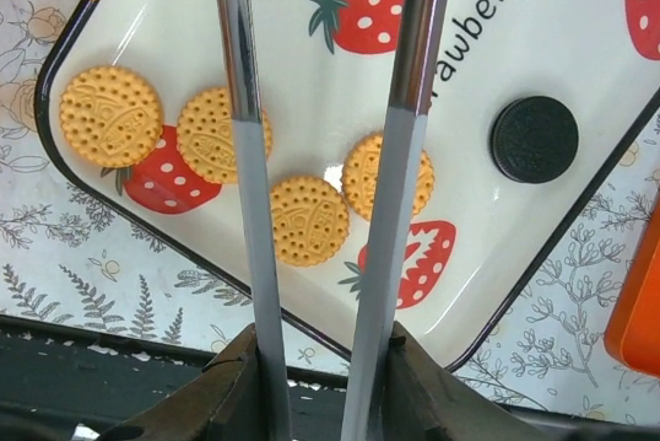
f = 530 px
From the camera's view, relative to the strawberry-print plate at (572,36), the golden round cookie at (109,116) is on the left.
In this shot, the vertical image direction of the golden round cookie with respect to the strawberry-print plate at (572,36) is down.
